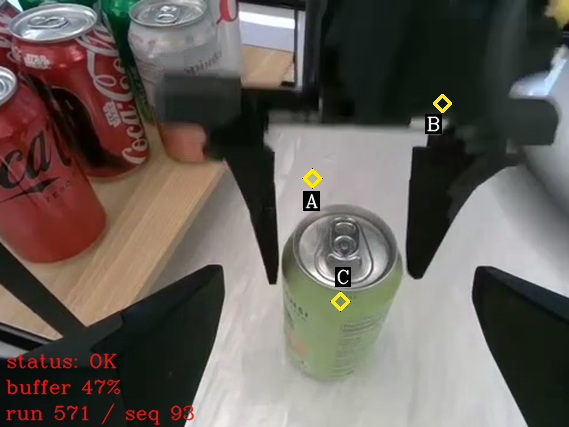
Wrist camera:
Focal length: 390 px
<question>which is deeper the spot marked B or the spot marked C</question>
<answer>the spot marked C</answer>
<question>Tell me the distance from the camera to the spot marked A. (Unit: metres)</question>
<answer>0.400 m</answer>
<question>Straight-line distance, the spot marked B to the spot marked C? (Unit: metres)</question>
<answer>0.100 m</answer>
